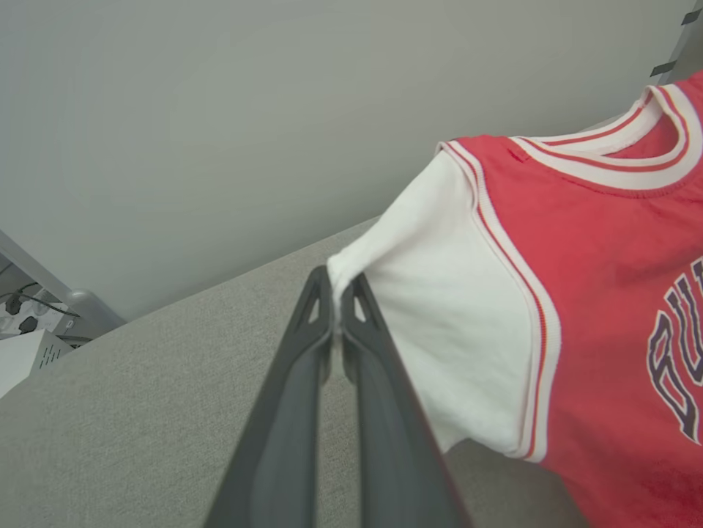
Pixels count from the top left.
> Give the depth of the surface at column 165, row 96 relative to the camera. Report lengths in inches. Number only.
15.7
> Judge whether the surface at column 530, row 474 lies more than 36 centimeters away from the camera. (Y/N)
N
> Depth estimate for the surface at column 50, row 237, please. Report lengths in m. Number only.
0.469
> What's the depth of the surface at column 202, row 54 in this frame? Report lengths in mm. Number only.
383
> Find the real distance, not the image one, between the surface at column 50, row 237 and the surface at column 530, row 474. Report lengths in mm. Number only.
616
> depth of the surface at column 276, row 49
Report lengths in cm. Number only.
41.0
